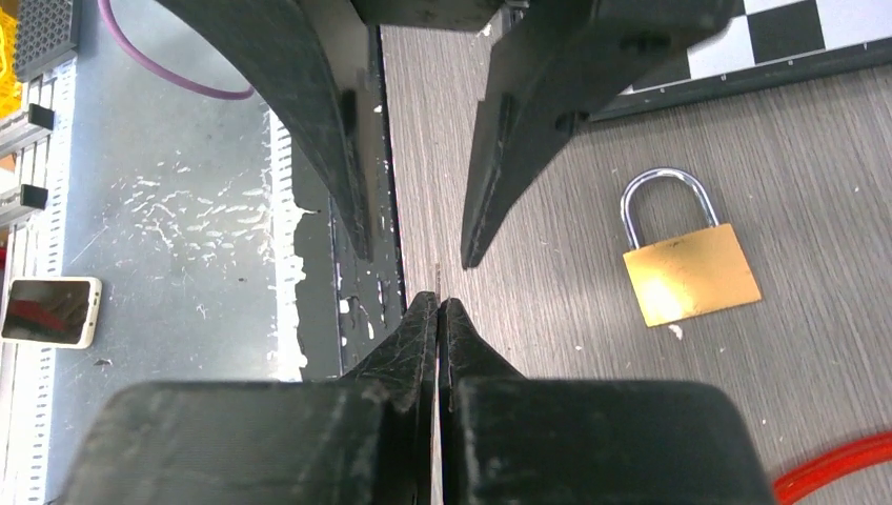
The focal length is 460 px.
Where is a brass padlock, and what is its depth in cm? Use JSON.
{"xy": [689, 270], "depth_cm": 27.9}
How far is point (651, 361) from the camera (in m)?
0.294
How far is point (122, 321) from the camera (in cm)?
49.4
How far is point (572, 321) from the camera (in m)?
0.317
